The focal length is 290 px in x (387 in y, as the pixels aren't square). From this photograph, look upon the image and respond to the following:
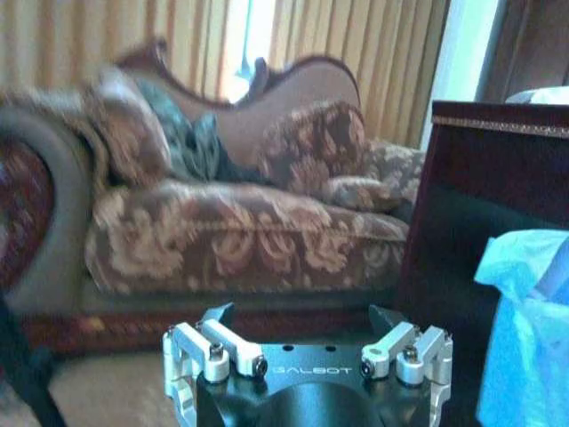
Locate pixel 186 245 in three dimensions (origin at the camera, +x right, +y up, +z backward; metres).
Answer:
(-0.308, -0.066, -0.871)

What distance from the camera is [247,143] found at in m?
1.798

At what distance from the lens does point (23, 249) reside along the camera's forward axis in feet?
2.485

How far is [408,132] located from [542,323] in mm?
3034

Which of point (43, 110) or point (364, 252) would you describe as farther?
point (364, 252)

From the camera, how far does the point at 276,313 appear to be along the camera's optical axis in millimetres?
1125

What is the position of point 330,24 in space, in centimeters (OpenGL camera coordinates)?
(37.1, 127.6, -255.2)

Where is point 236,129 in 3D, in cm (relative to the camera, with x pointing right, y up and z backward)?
(-32.2, 40.3, -178.2)

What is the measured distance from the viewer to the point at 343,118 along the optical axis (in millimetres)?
1831

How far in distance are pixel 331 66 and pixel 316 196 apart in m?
0.854

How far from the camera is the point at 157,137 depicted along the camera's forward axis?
3.243 ft

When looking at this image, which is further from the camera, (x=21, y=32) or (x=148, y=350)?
(x=21, y=32)

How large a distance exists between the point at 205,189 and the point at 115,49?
1.531 m

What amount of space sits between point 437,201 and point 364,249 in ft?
1.363

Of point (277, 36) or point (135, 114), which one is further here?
point (277, 36)

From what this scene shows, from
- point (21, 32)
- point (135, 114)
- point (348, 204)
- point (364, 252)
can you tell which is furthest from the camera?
point (21, 32)

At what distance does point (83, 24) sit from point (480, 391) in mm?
2523

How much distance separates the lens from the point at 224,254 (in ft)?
3.021

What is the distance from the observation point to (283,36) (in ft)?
7.882

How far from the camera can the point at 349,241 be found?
3.695ft

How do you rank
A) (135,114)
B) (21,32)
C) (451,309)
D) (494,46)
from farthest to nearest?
(494,46), (21,32), (135,114), (451,309)

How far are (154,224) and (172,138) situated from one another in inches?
24.10

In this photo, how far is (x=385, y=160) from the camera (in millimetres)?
1745
